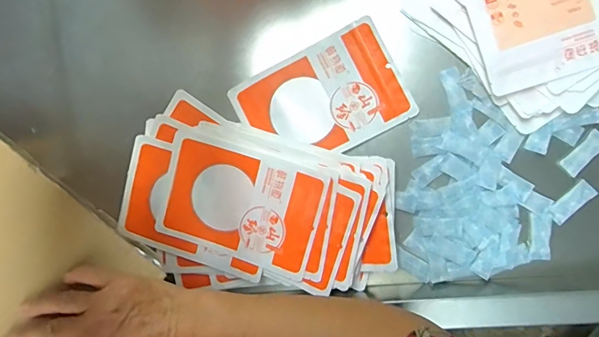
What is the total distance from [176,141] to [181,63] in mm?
131

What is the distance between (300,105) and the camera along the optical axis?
64.2 centimetres

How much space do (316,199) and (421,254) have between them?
178 mm

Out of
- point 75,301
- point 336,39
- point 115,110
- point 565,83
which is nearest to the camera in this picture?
point 75,301

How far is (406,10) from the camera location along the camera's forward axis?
0.606 m

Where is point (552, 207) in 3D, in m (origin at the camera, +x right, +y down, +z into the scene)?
(0.364, 0.056, 0.597)

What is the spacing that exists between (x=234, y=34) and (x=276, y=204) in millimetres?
272

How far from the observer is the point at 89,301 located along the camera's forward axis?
367 mm

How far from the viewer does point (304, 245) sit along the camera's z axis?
2.044 ft

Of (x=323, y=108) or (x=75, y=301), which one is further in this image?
(x=323, y=108)

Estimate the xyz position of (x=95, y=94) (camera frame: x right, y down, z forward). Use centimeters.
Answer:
(-33.7, -12.2, 70.6)

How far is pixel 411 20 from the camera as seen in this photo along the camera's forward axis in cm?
60.7

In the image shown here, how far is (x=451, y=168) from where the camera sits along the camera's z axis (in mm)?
606

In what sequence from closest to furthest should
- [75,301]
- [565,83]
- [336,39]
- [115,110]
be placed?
[75,301] < [565,83] < [336,39] < [115,110]

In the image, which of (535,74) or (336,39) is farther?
(336,39)

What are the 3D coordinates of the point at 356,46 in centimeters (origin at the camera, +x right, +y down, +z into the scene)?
(8.5, -18.3, 62.8)

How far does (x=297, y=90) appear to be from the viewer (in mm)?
642

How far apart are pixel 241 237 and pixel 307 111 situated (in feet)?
0.711

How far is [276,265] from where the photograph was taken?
63.8 cm

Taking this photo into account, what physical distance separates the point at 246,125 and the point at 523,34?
404 mm

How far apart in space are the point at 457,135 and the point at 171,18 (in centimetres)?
47.8

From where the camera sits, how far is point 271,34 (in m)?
0.646

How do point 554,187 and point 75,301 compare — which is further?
point 554,187
